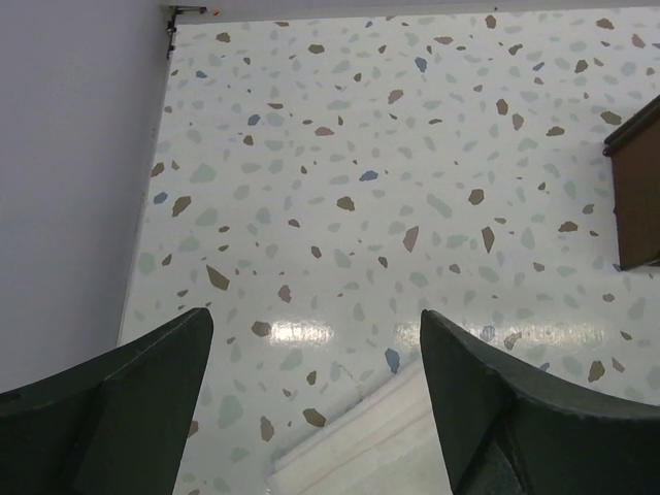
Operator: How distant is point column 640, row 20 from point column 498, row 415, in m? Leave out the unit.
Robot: 0.575
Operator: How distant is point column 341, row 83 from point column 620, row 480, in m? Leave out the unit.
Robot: 0.459
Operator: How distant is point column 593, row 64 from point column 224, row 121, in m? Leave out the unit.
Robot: 0.417
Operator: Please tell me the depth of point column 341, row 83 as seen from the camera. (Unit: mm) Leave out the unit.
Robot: 454
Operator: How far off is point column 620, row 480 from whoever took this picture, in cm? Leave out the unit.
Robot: 5.2
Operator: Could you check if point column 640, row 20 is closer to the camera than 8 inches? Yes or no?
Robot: no
